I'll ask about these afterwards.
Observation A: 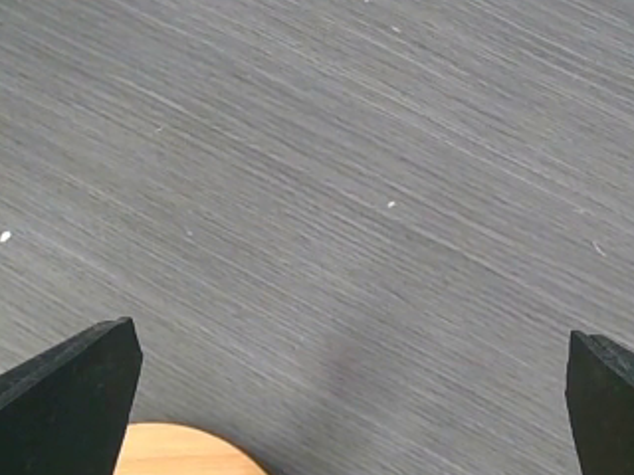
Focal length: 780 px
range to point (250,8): 39 cm.
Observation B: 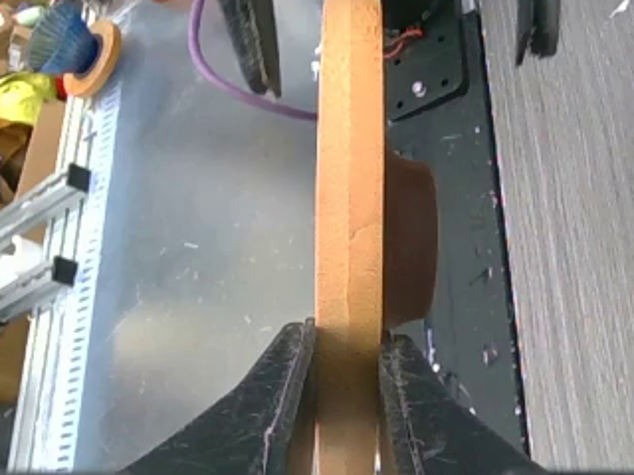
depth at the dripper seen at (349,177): 14 cm.
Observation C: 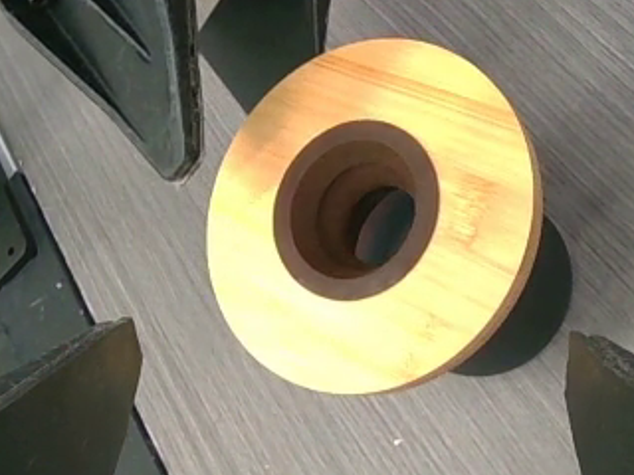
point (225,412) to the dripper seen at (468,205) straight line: 25 cm.
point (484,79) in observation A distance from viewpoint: 37 cm.
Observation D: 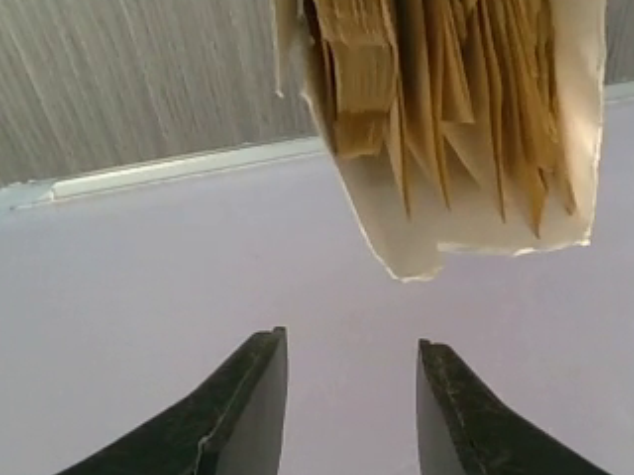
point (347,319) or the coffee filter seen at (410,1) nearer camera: The coffee filter seen at (410,1).
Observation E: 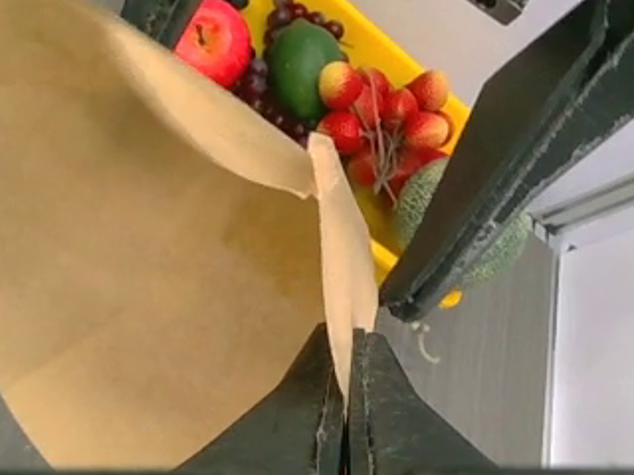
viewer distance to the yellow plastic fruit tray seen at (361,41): 78 cm.
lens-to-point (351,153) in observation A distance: 36 cm.
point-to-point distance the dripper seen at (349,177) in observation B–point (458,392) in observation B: 36 cm.
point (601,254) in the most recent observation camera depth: 97 cm.
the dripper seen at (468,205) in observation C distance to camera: 23 cm.
